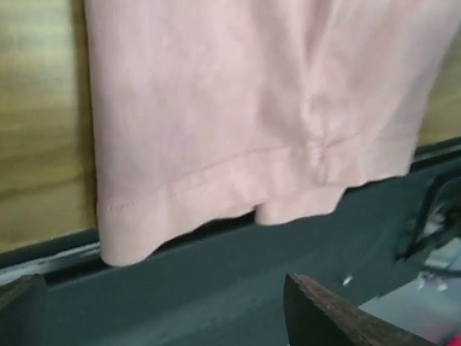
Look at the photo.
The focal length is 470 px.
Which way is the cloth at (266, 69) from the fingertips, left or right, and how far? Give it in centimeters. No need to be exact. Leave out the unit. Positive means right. 4
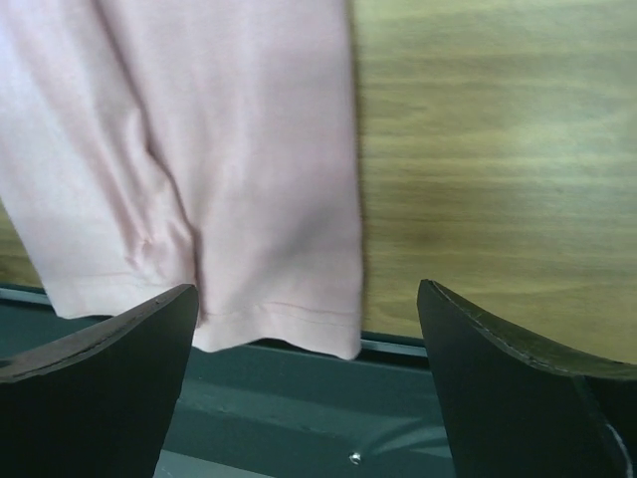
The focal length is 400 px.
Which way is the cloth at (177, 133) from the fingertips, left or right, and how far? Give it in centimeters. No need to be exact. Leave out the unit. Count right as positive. -6
